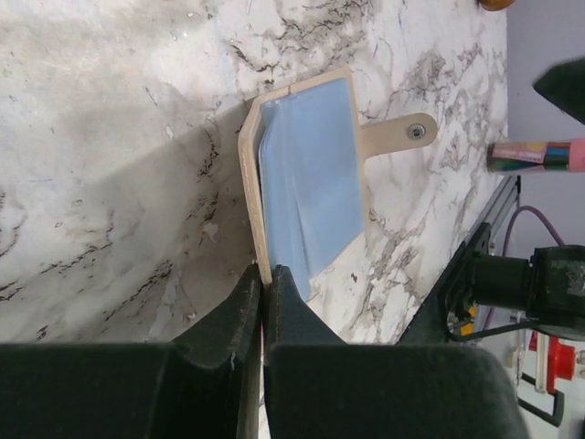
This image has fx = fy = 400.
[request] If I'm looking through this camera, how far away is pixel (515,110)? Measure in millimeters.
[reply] Its depth is about 636 millimeters.
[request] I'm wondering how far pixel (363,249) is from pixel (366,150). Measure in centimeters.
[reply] That's roughly 7.0 centimeters.
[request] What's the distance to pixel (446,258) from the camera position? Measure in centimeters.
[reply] Its depth is about 43.3 centimeters.
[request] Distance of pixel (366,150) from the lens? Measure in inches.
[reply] That's 9.7 inches.
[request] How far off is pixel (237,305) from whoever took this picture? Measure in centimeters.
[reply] The camera is 10.1 centimeters from pixel (237,305).
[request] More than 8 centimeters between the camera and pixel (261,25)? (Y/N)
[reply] Y
